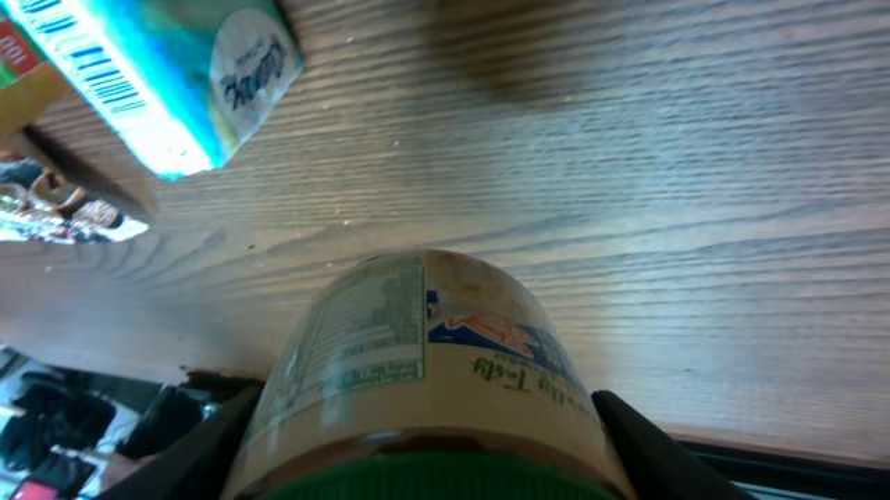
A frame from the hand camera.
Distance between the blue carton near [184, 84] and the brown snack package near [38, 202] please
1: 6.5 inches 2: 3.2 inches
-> 1
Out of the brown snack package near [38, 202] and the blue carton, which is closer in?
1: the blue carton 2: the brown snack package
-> 1
